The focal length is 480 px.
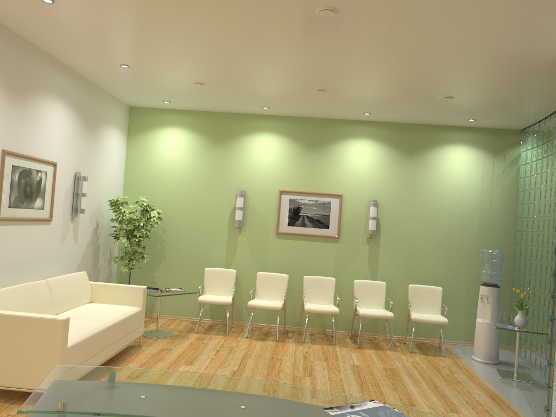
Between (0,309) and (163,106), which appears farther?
(163,106)

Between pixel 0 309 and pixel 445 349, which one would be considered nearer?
pixel 0 309

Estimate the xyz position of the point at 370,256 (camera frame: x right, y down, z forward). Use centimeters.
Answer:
(144, 75, 747)

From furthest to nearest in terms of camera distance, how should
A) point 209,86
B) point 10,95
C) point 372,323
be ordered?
point 372,323
point 209,86
point 10,95

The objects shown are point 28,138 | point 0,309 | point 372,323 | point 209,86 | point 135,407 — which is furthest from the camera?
point 372,323

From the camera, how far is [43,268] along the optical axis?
5565 millimetres

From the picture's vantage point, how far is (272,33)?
4298 millimetres

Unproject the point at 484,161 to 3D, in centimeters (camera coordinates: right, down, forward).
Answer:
(317, -72, 741)

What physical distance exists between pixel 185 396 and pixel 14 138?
4342mm

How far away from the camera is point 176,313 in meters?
7.64

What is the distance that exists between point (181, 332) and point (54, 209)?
8.03 ft

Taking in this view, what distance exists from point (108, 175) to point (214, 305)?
258 centimetres

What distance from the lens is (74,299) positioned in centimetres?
549

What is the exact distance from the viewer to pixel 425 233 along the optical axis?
7.43 m

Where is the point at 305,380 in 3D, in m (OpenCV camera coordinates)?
(0.30, 1.84, 5.15)

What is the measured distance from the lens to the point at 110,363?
5246 millimetres

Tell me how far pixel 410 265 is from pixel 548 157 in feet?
7.95

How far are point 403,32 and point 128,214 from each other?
4541 mm

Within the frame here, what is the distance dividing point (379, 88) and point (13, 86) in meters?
3.97

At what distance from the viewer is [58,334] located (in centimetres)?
399

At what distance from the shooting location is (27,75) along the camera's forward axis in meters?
5.00

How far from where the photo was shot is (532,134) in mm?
6966

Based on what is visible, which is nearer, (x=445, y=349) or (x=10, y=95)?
(x=10, y=95)
